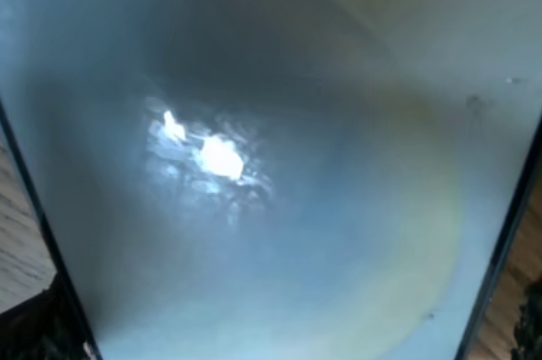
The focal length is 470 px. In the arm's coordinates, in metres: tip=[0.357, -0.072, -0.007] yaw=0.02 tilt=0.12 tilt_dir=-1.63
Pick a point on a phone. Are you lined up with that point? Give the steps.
Phone: at (275, 60)
Where the gripper would land: (302, 313)
Offset right in the image ≈ -0.004 m
Offset up in the image ≈ 0.055 m
Image right, in the arm's axes = (cos(yaw), sin(yaw)) = (cos(0.02), sin(0.02)) = (1.000, 0.020)
Image up, in the arm's axes = (-sin(yaw), cos(yaw)) = (-0.020, 1.000)
Move = offset right × image right + offset up × image up = -0.004 × (1.000, 0.020) + 0.055 × (-0.020, 1.000) = (-0.005, 0.055) m
Goal = tip + move = (0.357, -0.072) + (-0.005, 0.055) = (0.352, -0.017) m
Length of the move = √((-0.005)² + 0.055²) = 0.055 m
Lined up (within 0.02 m)? 0.055 ≥ 0.02, so no
